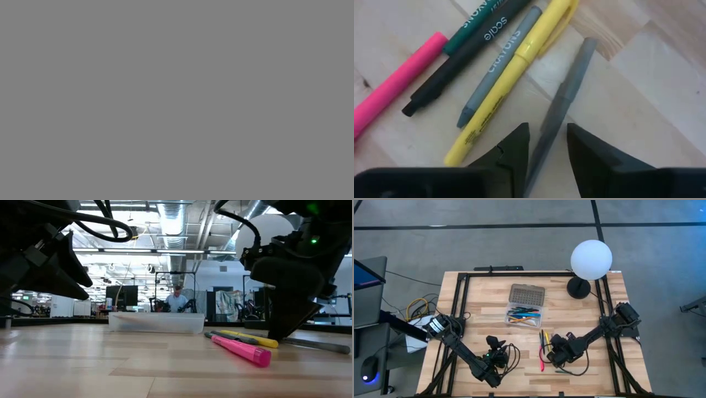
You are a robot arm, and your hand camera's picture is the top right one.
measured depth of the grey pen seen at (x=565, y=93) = 10 cm
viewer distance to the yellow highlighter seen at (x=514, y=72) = 10 cm
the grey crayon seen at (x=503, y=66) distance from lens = 10 cm
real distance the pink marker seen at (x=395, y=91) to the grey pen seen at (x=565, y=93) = 9 cm
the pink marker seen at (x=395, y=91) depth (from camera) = 10 cm
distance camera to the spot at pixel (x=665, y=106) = 11 cm
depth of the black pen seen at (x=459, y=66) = 10 cm
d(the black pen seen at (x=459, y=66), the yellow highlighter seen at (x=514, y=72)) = 3 cm
